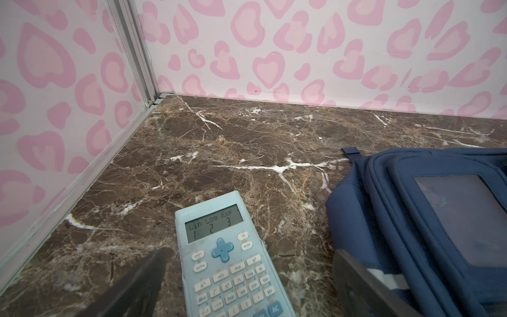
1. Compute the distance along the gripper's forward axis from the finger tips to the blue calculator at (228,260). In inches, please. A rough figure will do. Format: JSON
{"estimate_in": 2}
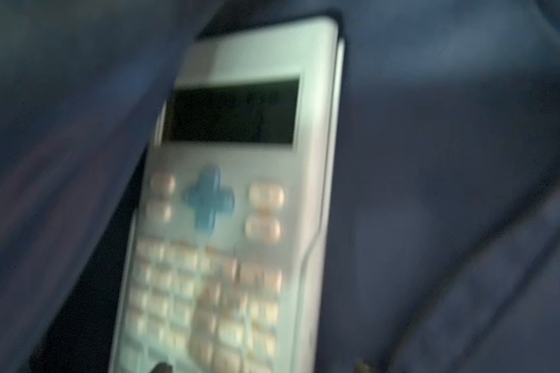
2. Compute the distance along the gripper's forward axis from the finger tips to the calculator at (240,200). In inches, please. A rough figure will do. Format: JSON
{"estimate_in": 1}
